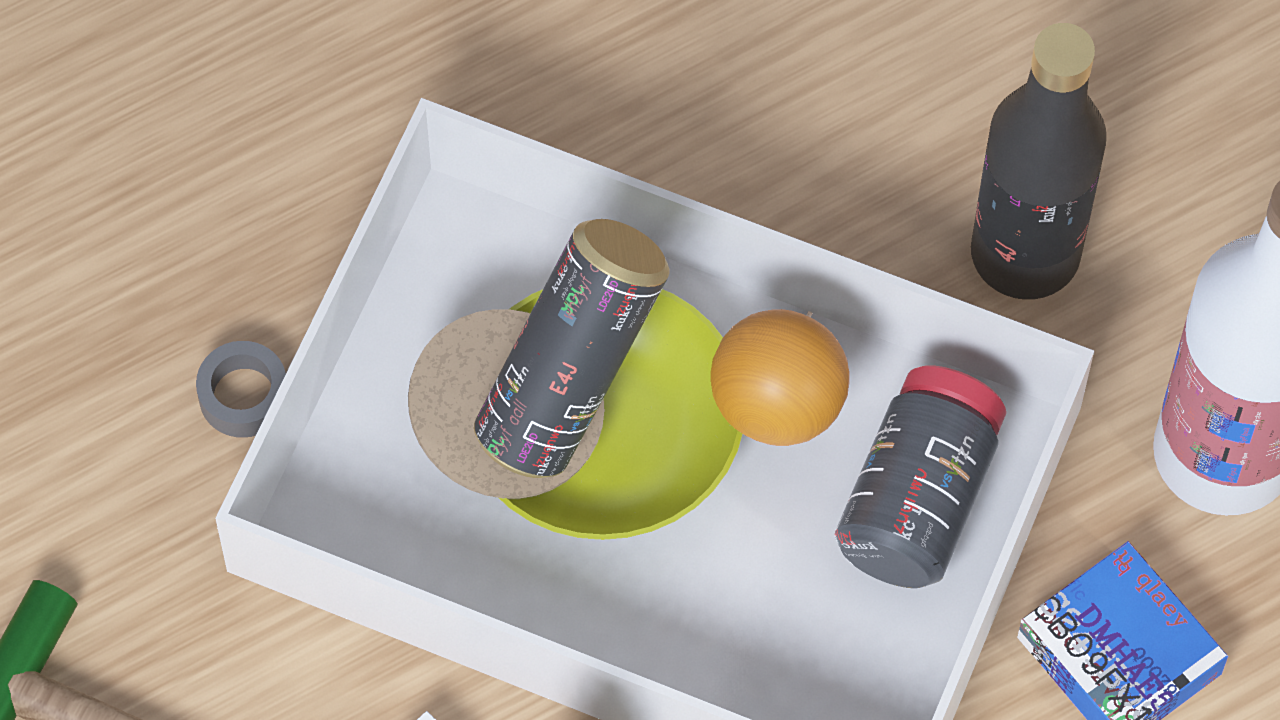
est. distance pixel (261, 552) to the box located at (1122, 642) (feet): 1.5
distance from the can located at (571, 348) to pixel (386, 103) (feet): 0.9
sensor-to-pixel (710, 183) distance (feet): 8.1
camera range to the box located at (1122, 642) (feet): 7.6
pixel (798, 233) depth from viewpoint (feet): 8.1
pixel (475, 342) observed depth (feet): 7.8
